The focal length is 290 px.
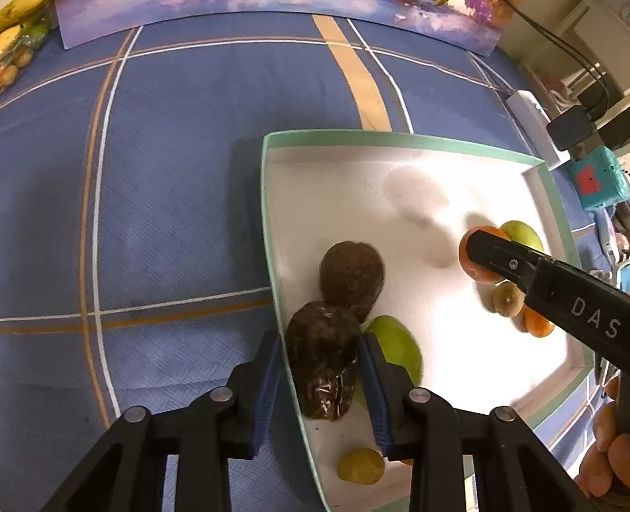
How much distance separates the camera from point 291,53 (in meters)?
0.211

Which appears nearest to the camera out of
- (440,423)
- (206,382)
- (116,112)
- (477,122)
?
(440,423)

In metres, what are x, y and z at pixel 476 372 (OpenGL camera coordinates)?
(0.116, -0.083, -0.174)

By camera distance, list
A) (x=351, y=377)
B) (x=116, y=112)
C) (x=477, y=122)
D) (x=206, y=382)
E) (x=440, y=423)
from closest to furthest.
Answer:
(x=440, y=423) < (x=351, y=377) < (x=206, y=382) < (x=116, y=112) < (x=477, y=122)

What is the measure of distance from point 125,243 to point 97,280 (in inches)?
1.12

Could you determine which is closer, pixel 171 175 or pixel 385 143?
pixel 171 175

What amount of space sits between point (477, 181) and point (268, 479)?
0.901 feet

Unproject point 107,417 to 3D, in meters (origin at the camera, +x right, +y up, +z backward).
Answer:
(-0.119, -0.091, -0.115)

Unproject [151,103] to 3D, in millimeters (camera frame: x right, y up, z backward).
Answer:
(-121, 113, -169)

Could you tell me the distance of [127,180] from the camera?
15.3 centimetres

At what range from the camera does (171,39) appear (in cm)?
19.3

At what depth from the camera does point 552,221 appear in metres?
0.231

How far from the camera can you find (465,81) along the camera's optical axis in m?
0.275

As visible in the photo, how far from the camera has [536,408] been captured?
0.169 m

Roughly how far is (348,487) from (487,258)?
155 millimetres

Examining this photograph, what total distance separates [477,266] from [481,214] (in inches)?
3.48

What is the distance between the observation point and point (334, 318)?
12.3 cm

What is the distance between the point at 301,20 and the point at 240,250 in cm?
26.2

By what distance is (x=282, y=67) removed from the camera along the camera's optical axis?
203 mm

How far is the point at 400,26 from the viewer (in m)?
0.274

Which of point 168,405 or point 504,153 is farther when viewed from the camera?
point 504,153

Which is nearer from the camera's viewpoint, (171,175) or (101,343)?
(101,343)

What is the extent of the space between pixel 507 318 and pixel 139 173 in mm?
288
